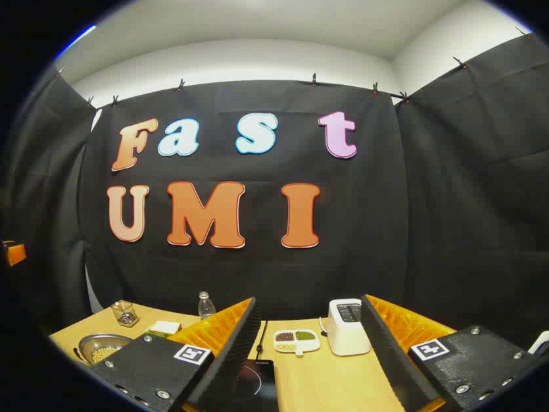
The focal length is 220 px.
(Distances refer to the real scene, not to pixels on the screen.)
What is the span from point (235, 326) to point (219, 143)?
0.921 m

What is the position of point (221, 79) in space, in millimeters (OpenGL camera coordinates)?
(-354, 863, -1036)

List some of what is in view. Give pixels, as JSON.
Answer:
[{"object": "table", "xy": [337, 387]}, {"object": "cooktop", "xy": [252, 390]}]

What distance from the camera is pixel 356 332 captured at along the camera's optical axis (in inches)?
17.26

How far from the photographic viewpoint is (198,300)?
2.734 ft

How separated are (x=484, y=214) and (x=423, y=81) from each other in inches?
62.95

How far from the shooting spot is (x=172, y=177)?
884mm

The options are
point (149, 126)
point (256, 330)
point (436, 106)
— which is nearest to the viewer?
point (256, 330)

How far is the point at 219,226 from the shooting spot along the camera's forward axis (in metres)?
0.861

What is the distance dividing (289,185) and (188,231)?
49.5 cm

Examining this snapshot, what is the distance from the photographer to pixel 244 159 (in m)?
0.898

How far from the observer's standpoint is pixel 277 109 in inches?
36.94

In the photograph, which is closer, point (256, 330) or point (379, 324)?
point (379, 324)

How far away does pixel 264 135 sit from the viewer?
2.997 feet

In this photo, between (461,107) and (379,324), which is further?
(461,107)

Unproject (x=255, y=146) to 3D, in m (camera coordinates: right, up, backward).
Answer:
(-0.090, 0.299, -0.906)

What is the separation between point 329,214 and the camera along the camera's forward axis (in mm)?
883

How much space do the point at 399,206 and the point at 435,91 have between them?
0.717 meters
